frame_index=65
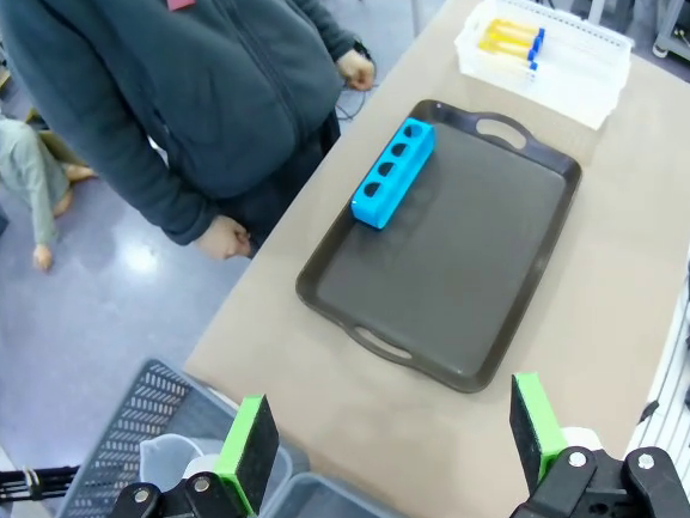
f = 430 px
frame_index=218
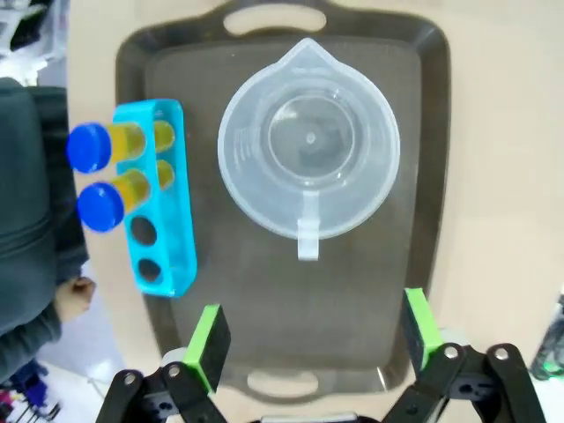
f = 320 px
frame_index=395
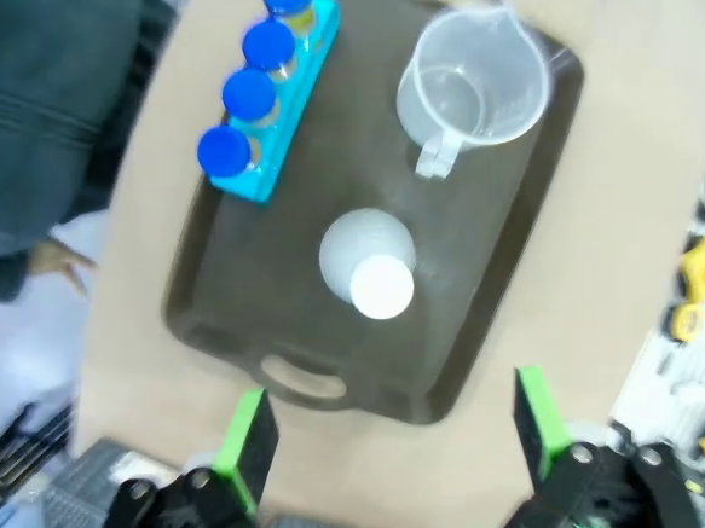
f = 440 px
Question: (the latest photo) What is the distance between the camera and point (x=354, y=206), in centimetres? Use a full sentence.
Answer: Point (x=354, y=206) has a depth from the camera of 38.9 cm.

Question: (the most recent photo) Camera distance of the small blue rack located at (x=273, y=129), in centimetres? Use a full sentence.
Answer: The picture puts the small blue rack located at (x=273, y=129) at a depth of 31.8 cm.

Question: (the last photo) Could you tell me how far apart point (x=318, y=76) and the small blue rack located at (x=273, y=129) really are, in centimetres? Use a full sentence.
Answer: The real-world distance between point (x=318, y=76) and the small blue rack located at (x=273, y=129) is approximately 8.7 cm.

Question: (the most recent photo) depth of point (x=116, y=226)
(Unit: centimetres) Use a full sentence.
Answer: Point (x=116, y=226) has a depth from the camera of 38.6 cm.

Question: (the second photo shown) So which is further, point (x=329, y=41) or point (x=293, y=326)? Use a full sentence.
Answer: Between point (x=329, y=41) and point (x=293, y=326), the more distant from the lens is point (x=293, y=326).

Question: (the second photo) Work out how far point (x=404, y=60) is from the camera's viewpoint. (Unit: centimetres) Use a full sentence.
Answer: The range from the camera to point (x=404, y=60) is 23.8 cm.

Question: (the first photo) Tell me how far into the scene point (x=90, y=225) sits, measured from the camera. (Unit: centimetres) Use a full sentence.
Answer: The camera depth at point (x=90, y=225) is 191.3 cm.

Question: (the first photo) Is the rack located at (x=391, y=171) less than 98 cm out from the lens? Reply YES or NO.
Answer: YES

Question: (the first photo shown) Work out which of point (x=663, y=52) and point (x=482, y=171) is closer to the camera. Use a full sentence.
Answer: For point (x=663, y=52) versus point (x=482, y=171), closer to the camera is point (x=482, y=171).

